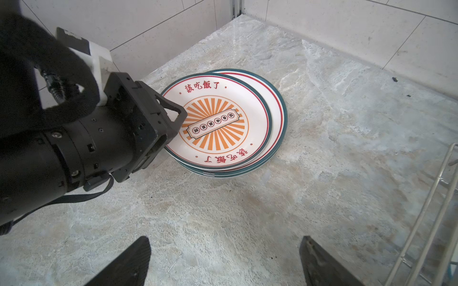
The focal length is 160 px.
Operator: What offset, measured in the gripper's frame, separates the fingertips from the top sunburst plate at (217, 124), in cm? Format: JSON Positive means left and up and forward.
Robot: {"left_cm": 0.2, "up_cm": 0.8, "forward_cm": 19.8}
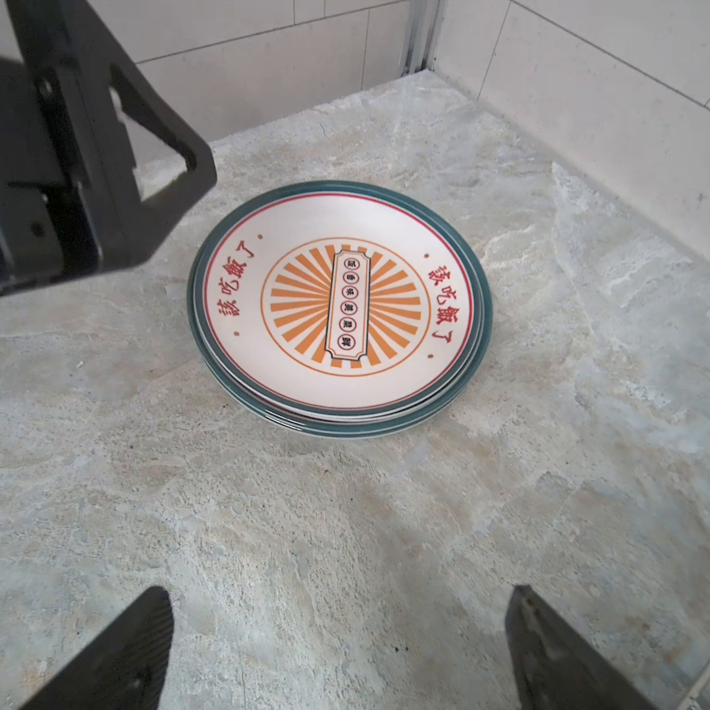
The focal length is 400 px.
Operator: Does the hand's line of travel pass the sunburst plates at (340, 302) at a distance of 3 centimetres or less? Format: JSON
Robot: {"value": true}
